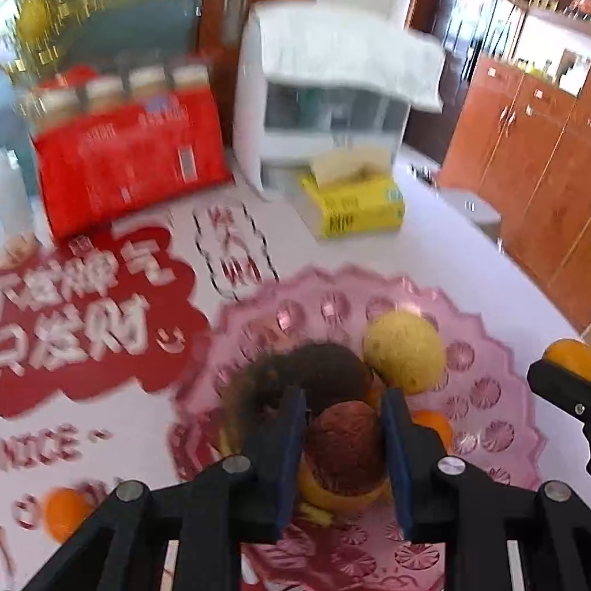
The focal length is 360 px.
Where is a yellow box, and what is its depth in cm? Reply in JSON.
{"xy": [369, 203], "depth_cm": 46.2}
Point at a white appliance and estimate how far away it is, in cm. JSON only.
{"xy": [328, 78], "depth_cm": 37.2}
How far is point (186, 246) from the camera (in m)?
0.416
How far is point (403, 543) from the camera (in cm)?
19.9
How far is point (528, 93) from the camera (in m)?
1.415
